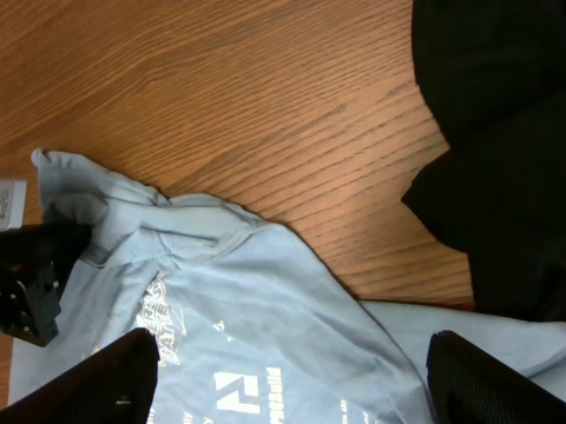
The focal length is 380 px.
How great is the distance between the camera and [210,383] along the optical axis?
1.171ft

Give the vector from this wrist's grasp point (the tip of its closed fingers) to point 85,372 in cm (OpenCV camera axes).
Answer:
(-3.7, -0.6, -2.6)

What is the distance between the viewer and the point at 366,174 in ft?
0.981

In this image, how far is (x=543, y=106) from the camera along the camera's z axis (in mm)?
225

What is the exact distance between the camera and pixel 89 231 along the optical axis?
356mm

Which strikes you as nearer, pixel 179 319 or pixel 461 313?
pixel 461 313

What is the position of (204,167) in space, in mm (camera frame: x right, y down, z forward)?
(-68, -39, 336)

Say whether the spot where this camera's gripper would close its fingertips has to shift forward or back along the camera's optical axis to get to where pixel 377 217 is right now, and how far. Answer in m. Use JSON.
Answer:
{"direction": "forward", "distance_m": 0.205}

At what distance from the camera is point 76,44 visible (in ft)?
1.169

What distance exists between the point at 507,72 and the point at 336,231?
0.162m

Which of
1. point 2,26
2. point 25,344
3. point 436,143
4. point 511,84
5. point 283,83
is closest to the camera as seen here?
point 511,84

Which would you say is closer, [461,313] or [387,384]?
[461,313]

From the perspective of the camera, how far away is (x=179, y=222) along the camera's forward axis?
1.106ft

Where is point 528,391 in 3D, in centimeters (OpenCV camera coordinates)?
(4.0, 3.0, 6.1)

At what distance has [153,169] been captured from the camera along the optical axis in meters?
0.349

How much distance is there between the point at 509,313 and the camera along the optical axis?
27.2 cm

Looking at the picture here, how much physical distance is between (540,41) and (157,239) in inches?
12.86

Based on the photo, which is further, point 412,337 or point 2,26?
point 2,26

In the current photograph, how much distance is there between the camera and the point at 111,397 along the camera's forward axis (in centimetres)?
7.4

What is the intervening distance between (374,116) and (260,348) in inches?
8.64

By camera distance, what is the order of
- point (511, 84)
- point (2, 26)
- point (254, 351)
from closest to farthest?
point (511, 84) → point (254, 351) → point (2, 26)

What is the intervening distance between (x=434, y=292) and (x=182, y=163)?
23.7cm

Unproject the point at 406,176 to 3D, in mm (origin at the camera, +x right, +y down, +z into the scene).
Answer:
(95, -28, 291)

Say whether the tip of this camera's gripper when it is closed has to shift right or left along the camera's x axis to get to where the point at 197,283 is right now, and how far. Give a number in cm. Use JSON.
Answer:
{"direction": "left", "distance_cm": 7.9}

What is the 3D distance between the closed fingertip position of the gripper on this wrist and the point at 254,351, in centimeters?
26.4

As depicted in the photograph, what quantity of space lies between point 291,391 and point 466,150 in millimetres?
245

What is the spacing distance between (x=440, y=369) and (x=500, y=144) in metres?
0.196
